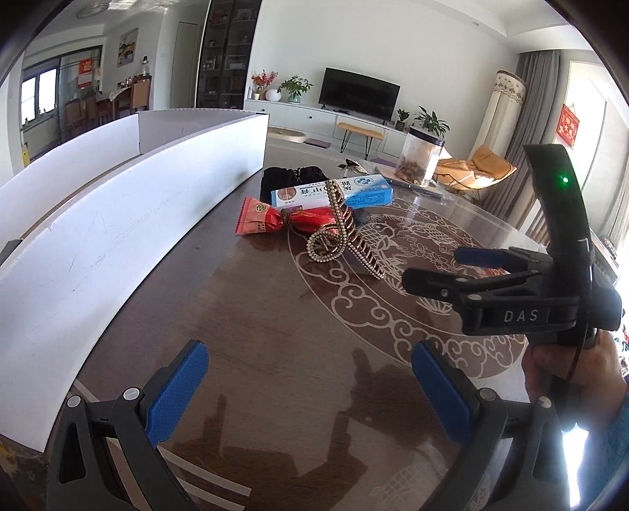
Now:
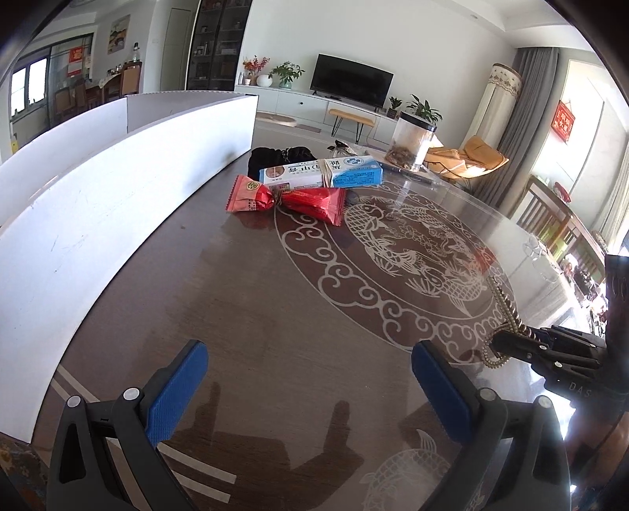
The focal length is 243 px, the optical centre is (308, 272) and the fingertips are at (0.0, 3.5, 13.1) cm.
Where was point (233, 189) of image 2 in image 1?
[242, 211]
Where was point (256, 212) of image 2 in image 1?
[266, 234]
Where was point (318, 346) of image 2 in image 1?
[330, 365]
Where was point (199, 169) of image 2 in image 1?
[211, 190]
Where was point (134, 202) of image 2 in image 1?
[148, 224]
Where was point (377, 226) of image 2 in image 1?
[389, 245]
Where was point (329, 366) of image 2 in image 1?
[340, 384]
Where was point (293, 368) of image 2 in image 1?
[304, 386]
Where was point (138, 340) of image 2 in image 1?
[151, 356]
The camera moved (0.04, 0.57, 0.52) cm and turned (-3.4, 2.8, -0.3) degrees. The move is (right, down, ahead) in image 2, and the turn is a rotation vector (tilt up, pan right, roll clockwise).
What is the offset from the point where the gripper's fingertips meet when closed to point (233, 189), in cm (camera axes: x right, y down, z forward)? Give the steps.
Match in image 1: (242, 211)
Lens distortion: small
Corrected for the turn = (242, 211) rotated by (3.4, -2.8, 0.3) degrees = (228, 194)
Parallax in x = 228 - 233 = -5 px, too small to triangulate
Depth ≈ 23.6 cm
Right of the camera ≈ -7.8 cm
Down from the camera ≈ -8.8 cm
Offset = (right, down, depth) - fingertips = (-7.8, -8.8, 23.6) - (0.0, 3.5, 13.1) = (-7.8, -12.3, 10.5) cm
Between the fingers? no
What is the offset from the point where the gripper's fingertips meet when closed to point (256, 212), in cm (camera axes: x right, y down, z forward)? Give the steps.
Match in image 1: (266, 234)
Lens distortion: small
Corrected for the turn = (266, 234) rotated by (3.4, -2.8, 0.3) degrees = (253, 218)
Parallax in y = 218 - 212 = 6 px, too small to triangulate
Depth ≈ 24.9 cm
Right of the camera ≈ -5.5 cm
Down from the camera ≈ -6.4 cm
Offset = (right, down, depth) - fingertips = (-5.5, -6.4, 24.9) - (0.0, 3.5, 13.1) = (-5.5, -9.9, 11.8) cm
Between the fingers? no
